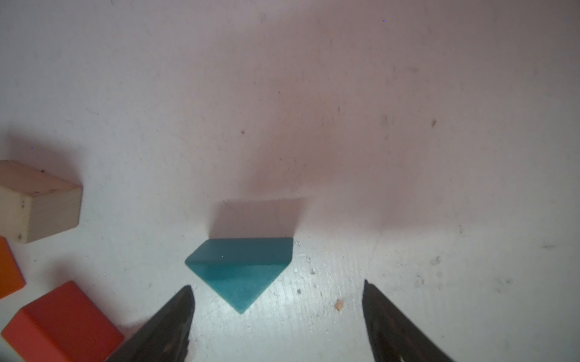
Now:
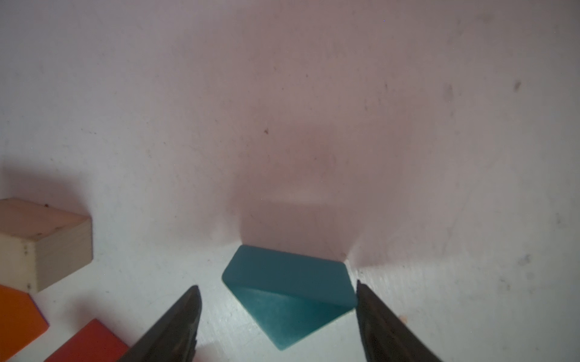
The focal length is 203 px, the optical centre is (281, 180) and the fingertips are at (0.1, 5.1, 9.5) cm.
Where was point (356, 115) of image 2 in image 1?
[314, 129]
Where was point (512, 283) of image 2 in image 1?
[425, 278]
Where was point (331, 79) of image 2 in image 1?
[298, 98]
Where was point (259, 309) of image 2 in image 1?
[218, 281]
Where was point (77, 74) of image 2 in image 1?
[88, 62]
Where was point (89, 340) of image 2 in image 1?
[62, 300]
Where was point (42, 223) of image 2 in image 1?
[39, 184]
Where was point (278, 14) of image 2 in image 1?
[261, 42]
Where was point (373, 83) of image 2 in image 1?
[329, 106]
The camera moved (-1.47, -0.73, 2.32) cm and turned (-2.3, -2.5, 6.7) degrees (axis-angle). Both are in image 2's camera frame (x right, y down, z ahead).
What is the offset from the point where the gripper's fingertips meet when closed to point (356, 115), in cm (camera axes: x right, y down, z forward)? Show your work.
Match in image 1: (314, 129)
Lens distortion: small
With the camera's turn undone = (314, 129) rotated by (2.3, 2.5, -6.7) degrees = (317, 116)
Parallax in x = 317 − 356 = -39 px
Pixels from centre = 317 − 281 = 36 px
Depth = (focal length × move right − pixels from centre × move ahead) ÷ parallax = (203 × (-1.47) − 36 × 2.32) ÷ (-39) = (-298.41 − 83.52) ÷ (-39) = -381.93 ÷ (-39) = 9.8 cm
Right of the camera ≈ 3.6 cm
Down from the camera ≈ -2.9 cm
Offset = (right, down, depth) − fingertips = (3.6, -2.9, 9.8) − (0.1, 5.1, 9.5) = (3.5, -8.0, 0.3) cm
Between the fingers? no
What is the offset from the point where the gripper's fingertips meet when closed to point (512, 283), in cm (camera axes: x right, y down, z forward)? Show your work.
Match in image 1: (425, 278)
Lens distortion: small
With the camera's turn undone = (425, 278) rotated by (2.3, 2.5, -6.7) degrees = (446, 253)
Parallax in x = 446 − 512 = -66 px
Pixels from centre = 446 − 281 = 165 px
Depth = (focal length × move right − pixels from centre × move ahead) ÷ parallax = (203 × (-1.47) − 165 × 2.32) ÷ (-66) = (-298.41 − 382.8) ÷ (-66) = -681.21 ÷ (-66) = 10.3 cm
Right of the camera ≈ 11.7 cm
Down from the camera ≈ 4.8 cm
Offset = (right, down, depth) − fingertips = (11.7, 4.8, 10.3) − (0.1, 5.1, 9.5) = (11.6, -0.3, 0.8) cm
Between the fingers? no
